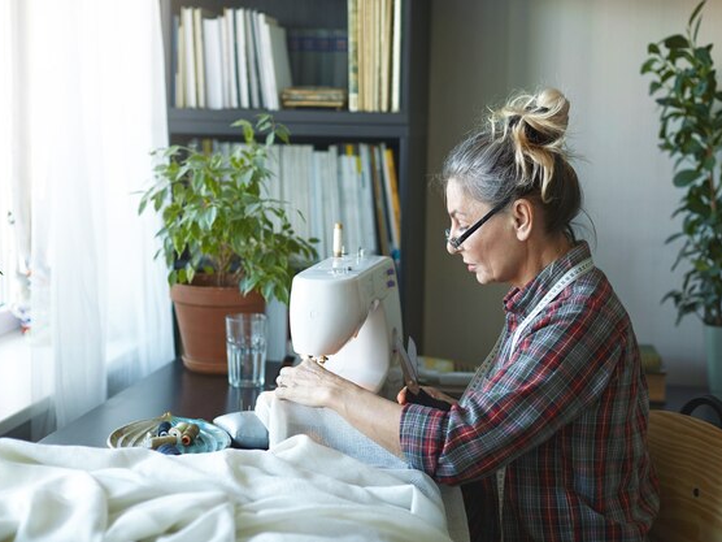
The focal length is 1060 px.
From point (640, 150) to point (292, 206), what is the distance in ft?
3.39

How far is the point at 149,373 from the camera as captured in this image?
2.76m

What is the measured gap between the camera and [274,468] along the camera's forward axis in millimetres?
1443

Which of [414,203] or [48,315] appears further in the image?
[414,203]

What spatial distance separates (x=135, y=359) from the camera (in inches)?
108

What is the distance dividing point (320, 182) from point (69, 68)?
0.82 meters

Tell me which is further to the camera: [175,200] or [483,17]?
[483,17]

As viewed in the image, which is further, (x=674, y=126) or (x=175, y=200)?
(x=674, y=126)

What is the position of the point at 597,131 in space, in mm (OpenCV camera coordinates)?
(692, -405, 3076)

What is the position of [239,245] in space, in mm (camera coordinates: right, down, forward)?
(-281, -60, 2448)

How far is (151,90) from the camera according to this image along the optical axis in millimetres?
2708

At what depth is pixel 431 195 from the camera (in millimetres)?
3178

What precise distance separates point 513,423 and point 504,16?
182 centimetres

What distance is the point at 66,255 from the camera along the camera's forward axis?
2.29 meters

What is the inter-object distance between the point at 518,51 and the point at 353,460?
1.89 m

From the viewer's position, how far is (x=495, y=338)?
326cm

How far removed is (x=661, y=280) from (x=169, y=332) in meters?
1.44

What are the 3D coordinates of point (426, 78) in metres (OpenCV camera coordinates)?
(0.19, -0.56, 3.08)

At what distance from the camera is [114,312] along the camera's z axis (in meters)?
2.73

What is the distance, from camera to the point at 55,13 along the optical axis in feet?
7.37

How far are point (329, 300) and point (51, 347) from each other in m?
0.79
